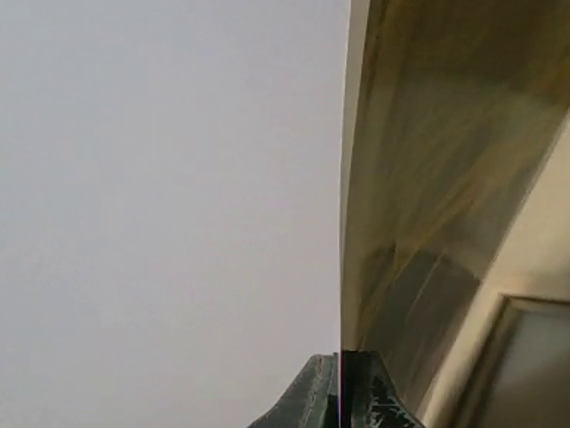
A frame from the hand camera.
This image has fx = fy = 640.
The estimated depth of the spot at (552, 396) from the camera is 35.9 cm.
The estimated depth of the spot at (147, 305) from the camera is 58.6 cm.
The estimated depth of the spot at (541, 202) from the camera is 47.0 cm.
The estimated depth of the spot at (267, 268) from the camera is 62.5 cm.
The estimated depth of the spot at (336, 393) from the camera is 11.4 cm.
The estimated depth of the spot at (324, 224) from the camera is 64.8 cm.
